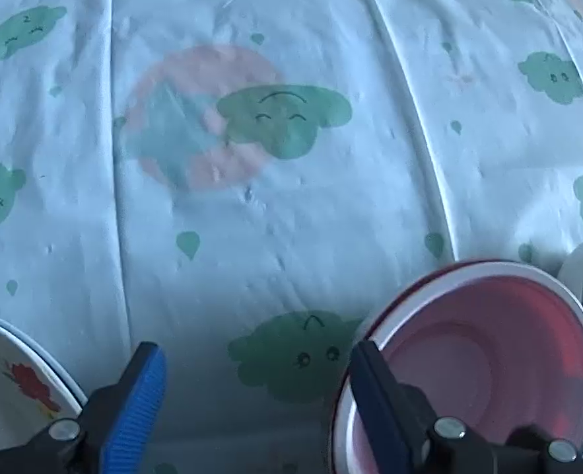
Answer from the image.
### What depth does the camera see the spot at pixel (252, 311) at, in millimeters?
Maybe 189 mm.

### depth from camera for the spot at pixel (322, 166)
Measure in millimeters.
It's about 205 mm away.

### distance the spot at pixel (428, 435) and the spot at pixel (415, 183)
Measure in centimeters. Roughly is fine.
Roughly 16 cm in a straight line.

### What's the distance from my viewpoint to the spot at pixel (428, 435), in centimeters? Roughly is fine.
Somewhere near 8 cm.

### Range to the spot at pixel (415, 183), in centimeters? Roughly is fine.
Close to 21 cm.

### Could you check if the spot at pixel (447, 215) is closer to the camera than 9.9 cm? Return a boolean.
False

